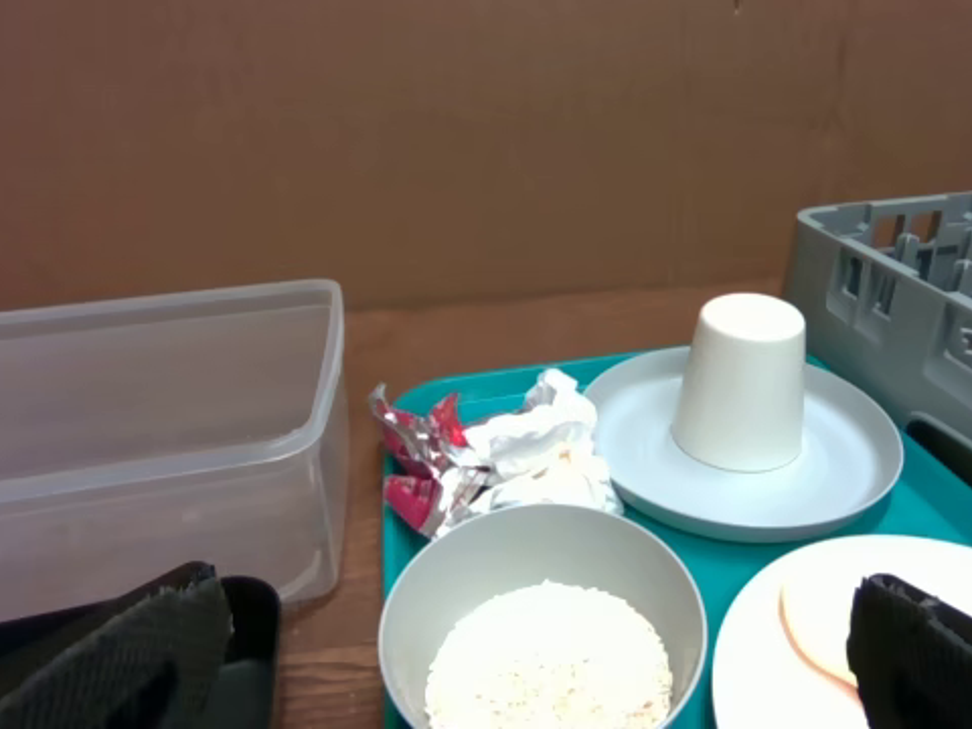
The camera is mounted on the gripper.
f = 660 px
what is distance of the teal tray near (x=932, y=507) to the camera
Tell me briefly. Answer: Approximately 35.1 centimeters.
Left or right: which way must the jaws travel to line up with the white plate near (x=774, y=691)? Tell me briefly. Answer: Right, judging by the image.
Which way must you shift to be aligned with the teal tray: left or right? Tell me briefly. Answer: Right, that's it.
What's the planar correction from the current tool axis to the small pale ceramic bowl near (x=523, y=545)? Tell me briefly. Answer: You'd move 0.8 centimeters to the left and 13.1 centimeters down.
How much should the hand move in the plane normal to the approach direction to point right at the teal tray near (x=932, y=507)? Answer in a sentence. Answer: It's 21.0 centimeters to the right and 15.0 centimeters down in the gripper's frame.
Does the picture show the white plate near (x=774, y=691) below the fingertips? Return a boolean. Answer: True.
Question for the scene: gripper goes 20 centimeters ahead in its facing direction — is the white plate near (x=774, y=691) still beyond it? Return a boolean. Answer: False
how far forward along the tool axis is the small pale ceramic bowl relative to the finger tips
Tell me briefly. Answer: About 16.0 centimeters.
